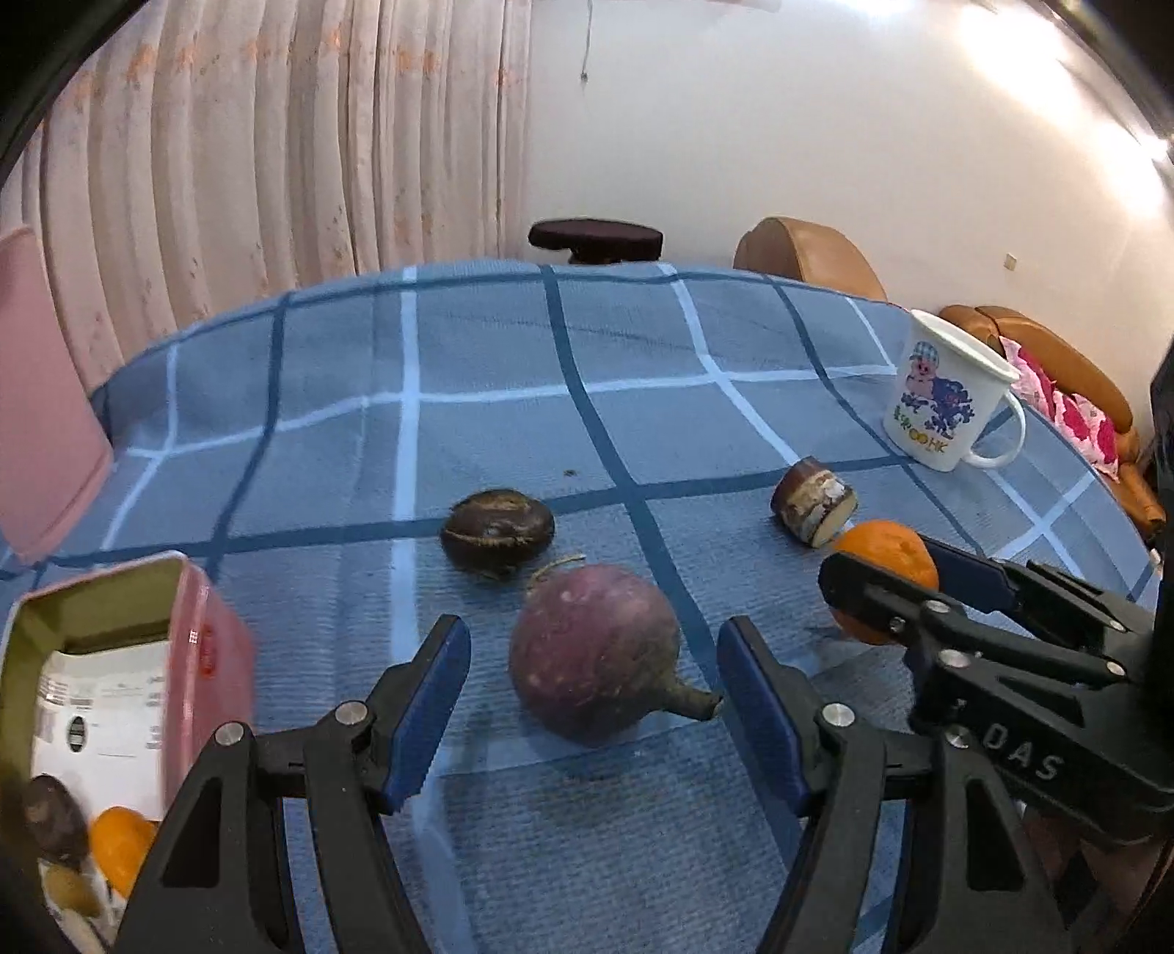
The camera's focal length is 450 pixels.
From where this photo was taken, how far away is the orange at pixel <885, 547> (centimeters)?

12.9 centimeters

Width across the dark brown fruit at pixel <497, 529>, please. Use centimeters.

4.2 centimeters

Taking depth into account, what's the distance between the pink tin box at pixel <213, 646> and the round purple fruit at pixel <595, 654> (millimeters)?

126 millimeters

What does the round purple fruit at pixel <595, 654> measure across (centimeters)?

4.8 centimeters

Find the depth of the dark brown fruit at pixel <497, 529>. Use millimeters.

160 millimeters

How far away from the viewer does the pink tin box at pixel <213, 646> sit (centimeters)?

10.5 centimeters

